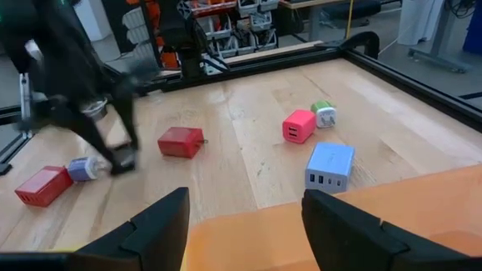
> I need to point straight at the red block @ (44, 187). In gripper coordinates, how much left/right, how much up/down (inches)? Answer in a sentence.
To center the red block @ (44, 187) on the tool axis, the gripper moves 9.6 inches to the left and 4.5 inches down.
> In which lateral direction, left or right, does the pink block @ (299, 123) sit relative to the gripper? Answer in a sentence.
Relative to the gripper, the pink block @ (299, 123) is on the right.
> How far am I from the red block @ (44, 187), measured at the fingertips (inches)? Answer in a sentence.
The distance from the fingertips to the red block @ (44, 187) is 13.7 inches.
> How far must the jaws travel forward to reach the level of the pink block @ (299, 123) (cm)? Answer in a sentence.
Along where the gripper points, the separation between its tips and the pink block @ (299, 123) is 26.3 centimetres.
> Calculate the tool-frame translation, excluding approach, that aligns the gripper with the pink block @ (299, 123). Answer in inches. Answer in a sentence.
In the end effector's frame, pointing the fingers straight at the pink block @ (299, 123) calls for a shift of 3.9 inches to the right and 1.5 inches down.
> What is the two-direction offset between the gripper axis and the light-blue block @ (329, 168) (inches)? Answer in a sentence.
To line the gripper up with the light-blue block @ (329, 168) in its own frame, it should move 4.3 inches to the right and 2.5 inches down.
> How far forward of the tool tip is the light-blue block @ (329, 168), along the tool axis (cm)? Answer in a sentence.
The approach depth from the fingertips to the light-blue block @ (329, 168) is about 17.2 centimetres.
